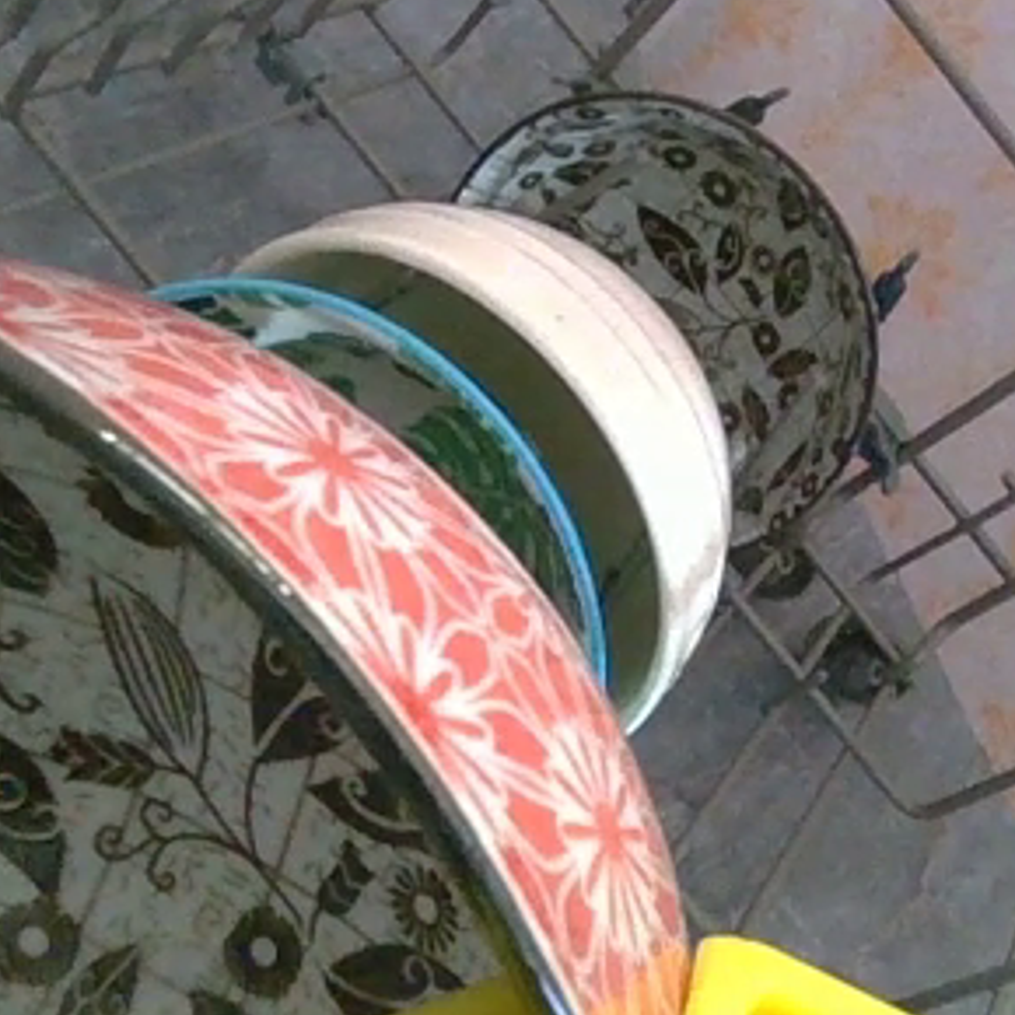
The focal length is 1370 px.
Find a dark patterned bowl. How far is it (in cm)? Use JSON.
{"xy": [684, 222], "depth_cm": 34.1}
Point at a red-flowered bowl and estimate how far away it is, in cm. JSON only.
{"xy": [54, 729], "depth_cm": 13.1}
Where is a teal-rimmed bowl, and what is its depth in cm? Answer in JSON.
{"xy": [404, 397], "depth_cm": 21.9}
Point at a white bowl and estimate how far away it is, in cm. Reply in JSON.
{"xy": [544, 344], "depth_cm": 22.6}
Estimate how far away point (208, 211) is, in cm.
38.7
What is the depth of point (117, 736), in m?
0.13
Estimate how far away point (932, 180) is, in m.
0.57
